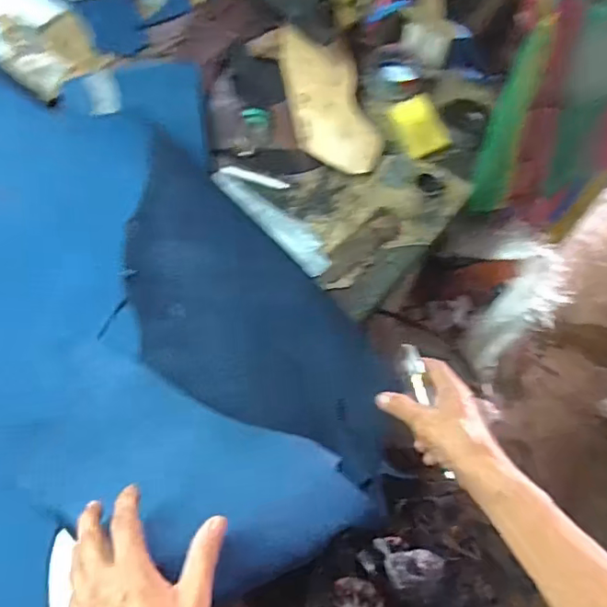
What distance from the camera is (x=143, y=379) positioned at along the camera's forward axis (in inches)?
22.11

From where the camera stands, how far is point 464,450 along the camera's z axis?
46.7 cm

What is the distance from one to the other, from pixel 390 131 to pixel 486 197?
0.535 ft

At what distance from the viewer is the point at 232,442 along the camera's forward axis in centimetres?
53.3

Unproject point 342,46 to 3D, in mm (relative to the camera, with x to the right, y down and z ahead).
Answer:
(57, -374, 783)

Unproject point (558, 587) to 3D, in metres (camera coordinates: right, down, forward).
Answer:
(0.189, 0.211, 0.399)

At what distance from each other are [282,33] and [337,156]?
0.660ft

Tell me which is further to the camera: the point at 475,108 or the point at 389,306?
the point at 389,306

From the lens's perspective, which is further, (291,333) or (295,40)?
(295,40)

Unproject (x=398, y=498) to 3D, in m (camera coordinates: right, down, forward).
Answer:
(0.241, 0.492, 1.360)

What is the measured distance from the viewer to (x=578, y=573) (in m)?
0.391

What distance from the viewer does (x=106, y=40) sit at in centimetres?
85.0

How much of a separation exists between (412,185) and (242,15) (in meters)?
0.372

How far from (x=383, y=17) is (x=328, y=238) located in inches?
13.58

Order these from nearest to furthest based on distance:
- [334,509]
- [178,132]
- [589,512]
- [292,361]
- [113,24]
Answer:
[334,509] < [292,361] < [178,132] < [113,24] < [589,512]

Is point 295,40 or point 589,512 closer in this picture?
point 295,40

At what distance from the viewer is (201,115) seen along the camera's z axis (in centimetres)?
76.0

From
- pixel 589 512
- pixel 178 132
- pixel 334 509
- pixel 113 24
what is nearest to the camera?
pixel 334 509

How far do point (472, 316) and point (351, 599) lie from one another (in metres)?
0.741

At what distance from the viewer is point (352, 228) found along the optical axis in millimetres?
711

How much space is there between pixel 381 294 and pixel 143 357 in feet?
0.942

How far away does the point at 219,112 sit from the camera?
765mm

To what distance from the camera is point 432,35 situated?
2.583 ft
